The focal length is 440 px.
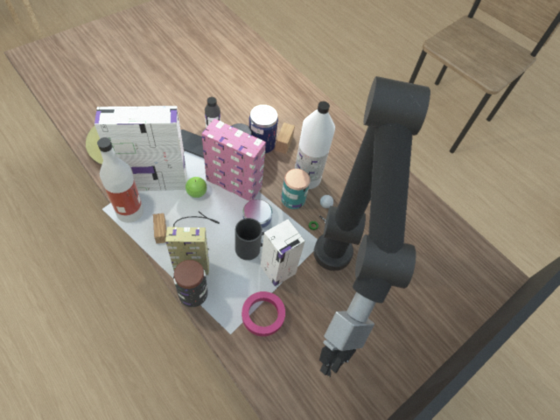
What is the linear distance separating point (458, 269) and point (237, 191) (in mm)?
677

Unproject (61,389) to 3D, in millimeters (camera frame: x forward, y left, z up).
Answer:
(1639, 808, -665)

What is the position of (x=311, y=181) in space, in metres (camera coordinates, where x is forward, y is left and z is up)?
(1.336, -0.096, 0.086)

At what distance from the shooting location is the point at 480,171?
237.8cm

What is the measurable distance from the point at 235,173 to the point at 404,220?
23.15 inches

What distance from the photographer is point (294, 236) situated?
105.4 centimetres

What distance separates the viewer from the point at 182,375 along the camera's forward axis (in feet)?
5.581

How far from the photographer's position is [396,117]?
2.367 ft

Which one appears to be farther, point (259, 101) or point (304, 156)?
point (259, 101)

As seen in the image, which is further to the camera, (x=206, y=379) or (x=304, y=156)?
(x=206, y=379)

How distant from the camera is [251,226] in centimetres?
119.5

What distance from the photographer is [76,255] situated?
1.926 metres

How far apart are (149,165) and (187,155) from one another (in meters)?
0.201

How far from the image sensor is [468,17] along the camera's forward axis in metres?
2.331

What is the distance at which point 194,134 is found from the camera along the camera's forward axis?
4.705 ft

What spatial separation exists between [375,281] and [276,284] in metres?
0.438

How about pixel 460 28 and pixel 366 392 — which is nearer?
pixel 366 392
